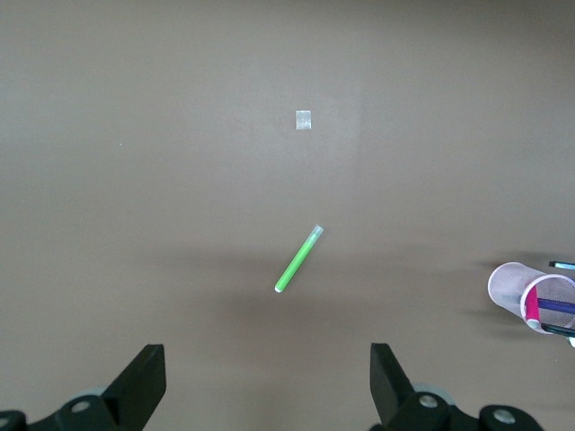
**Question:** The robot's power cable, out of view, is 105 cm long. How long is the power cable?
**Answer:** 105 cm

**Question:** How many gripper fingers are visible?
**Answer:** Two gripper fingers are visible, at the bottom edge.

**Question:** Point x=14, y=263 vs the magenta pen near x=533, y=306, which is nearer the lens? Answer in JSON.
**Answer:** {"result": "magenta pen near x=533, y=306"}

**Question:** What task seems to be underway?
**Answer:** The robot seems to be picking up pens or markers and putting them in a cup.

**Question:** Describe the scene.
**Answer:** A bright green pen or marker lies on a plain grey-brown surface, with a small pale square above it. At the right edge is a whitish cup holding several pens or markers, including a pink one. Two black gripper fingers reach in from the bottom.

